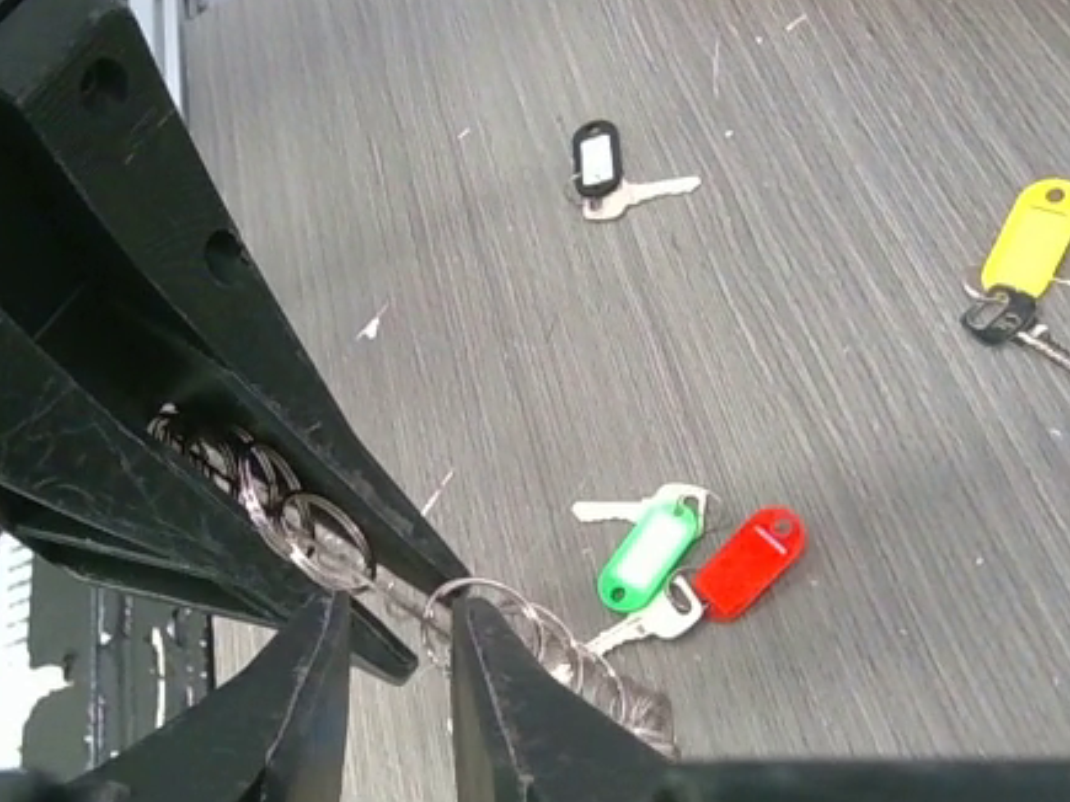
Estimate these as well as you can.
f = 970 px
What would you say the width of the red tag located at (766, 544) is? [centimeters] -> Around 2.2 centimeters, I'd say.
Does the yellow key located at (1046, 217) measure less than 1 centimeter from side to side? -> nope
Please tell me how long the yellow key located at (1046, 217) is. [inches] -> Approximately 1.7 inches.
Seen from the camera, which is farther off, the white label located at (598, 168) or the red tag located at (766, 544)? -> The white label is the farther one.
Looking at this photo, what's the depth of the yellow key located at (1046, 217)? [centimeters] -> Its depth is about 35.3 centimeters.
